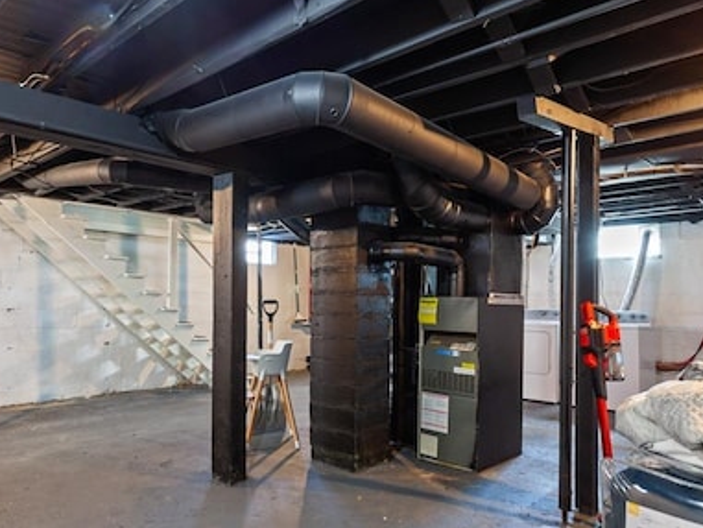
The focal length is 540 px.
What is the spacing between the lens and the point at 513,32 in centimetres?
235

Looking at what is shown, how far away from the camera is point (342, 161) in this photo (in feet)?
13.3

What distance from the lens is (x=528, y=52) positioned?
254 cm

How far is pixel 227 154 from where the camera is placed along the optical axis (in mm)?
3322

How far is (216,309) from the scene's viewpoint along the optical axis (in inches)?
133

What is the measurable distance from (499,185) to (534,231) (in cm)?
99

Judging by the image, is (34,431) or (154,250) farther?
(154,250)

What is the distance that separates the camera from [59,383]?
5579 millimetres

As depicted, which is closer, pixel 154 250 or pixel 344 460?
pixel 344 460

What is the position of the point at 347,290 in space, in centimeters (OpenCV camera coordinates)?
(-5, 20, 381)

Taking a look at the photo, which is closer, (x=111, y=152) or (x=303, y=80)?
(x=303, y=80)

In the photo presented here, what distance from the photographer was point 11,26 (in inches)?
87.3

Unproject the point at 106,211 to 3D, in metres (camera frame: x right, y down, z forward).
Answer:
(-2.91, -0.63, 6.06)

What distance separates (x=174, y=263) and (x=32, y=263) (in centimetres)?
173

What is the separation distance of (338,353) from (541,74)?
207cm

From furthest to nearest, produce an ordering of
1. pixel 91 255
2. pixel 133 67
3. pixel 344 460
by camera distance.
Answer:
pixel 91 255 > pixel 344 460 > pixel 133 67

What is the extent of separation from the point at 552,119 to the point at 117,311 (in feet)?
16.4

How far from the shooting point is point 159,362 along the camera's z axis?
653cm

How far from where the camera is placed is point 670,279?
8227mm

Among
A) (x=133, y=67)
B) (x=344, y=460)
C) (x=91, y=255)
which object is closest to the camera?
(x=133, y=67)

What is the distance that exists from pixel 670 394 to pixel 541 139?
237cm

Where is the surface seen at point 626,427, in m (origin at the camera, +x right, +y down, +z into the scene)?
(0.97, 0.60, 2.09)

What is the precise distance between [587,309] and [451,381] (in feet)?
3.90
